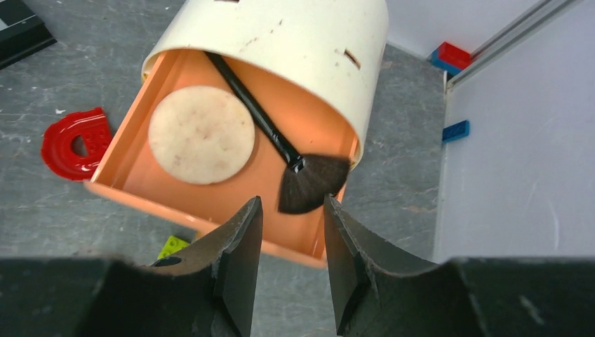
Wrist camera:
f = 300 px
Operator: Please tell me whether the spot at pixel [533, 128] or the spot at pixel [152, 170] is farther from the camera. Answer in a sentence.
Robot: The spot at pixel [533, 128] is farther.
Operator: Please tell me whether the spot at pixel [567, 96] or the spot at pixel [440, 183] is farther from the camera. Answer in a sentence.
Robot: The spot at pixel [440, 183] is farther.
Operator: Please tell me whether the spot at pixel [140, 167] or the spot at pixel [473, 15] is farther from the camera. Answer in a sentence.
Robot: The spot at pixel [473, 15] is farther.
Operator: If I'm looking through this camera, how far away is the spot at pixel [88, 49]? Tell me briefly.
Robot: 17.4 in.
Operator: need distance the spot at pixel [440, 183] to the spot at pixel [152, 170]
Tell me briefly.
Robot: 19.2 in or so.
